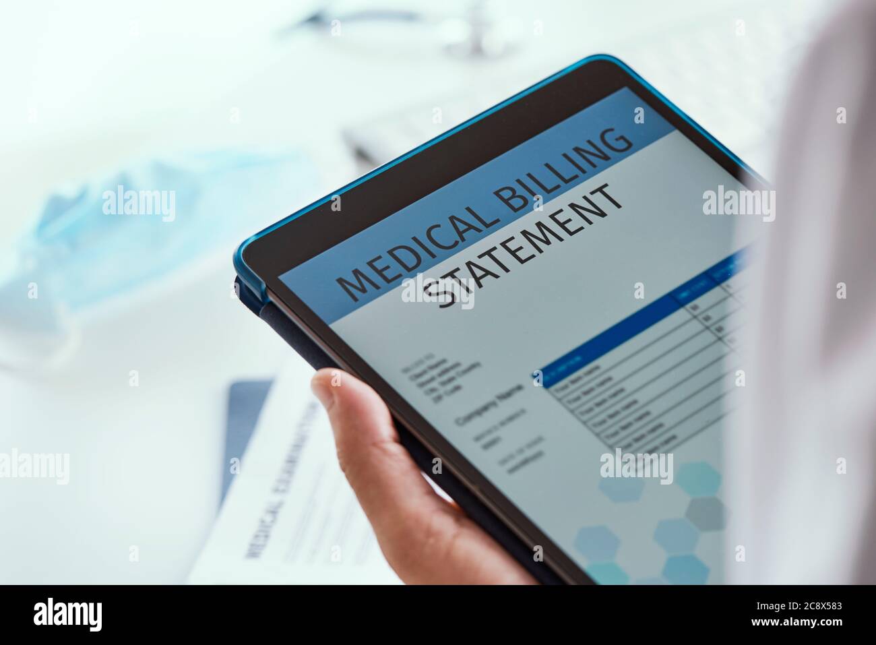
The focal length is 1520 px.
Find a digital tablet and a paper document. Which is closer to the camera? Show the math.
Digital tablet: at (546, 314), depth ≈ 57.5 cm
Paper document: at (292, 504), depth ≈ 68.8 cm
Comparison: 57.5 < 68.8
Closer: digital tablet
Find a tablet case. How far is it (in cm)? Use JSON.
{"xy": [408, 443], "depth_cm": 55.9}
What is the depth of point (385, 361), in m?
0.56
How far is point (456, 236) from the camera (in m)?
0.60
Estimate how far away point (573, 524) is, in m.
0.53
